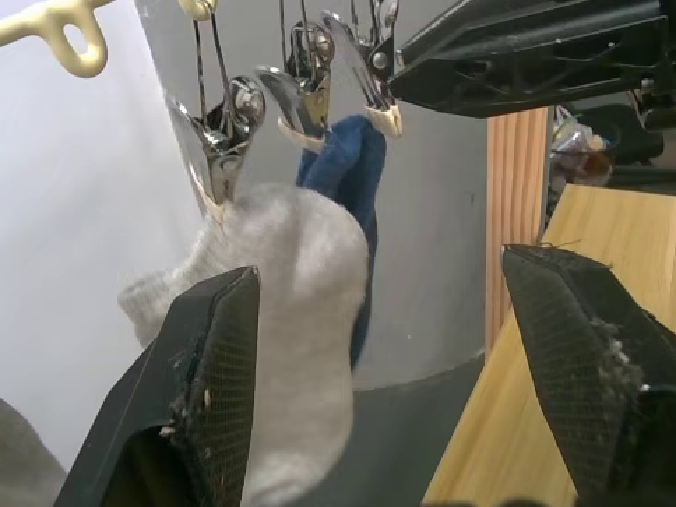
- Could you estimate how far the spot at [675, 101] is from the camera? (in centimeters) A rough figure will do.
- Measured from the camera, the spot at [675, 101] is 14 centimeters away.
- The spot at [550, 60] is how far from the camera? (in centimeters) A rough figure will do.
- The range from the camera to the spot at [550, 60] is 14 centimeters.
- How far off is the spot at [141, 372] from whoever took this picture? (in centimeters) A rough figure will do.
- Measured from the camera, the spot at [141, 372] is 7 centimeters away.
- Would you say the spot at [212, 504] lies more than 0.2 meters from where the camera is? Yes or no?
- No.
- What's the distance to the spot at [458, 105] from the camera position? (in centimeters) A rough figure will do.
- The z-distance from the camera to the spot at [458, 105] is 15 centimeters.
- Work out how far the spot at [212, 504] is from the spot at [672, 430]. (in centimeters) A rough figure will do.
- Straight-line distance, the spot at [212, 504] to the spot at [672, 430]: 6 centimeters.
